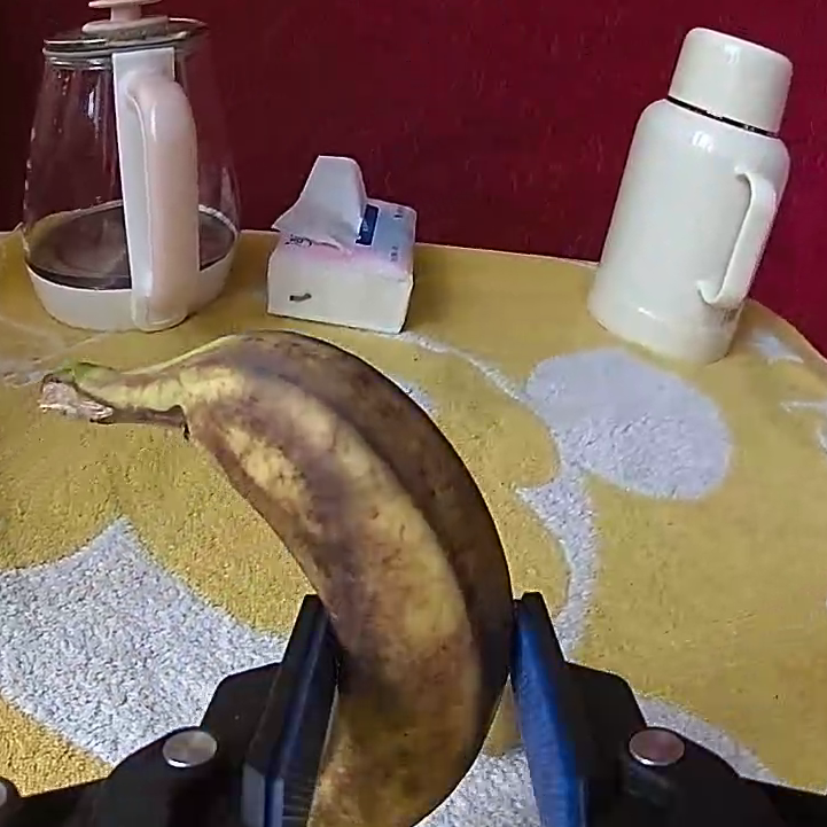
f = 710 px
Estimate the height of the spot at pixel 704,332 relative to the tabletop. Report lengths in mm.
It's 20 millimetres up.
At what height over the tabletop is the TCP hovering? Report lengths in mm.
The drop is 112 millimetres.
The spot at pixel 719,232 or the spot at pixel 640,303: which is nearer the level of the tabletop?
It's the spot at pixel 640,303.
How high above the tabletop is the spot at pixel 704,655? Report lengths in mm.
It's 0 millimetres up.
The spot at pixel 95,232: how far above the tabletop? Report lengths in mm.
It's 60 millimetres up.
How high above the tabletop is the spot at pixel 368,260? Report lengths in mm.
It's 44 millimetres up.
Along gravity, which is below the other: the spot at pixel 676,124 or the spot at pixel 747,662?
The spot at pixel 747,662 is lower.
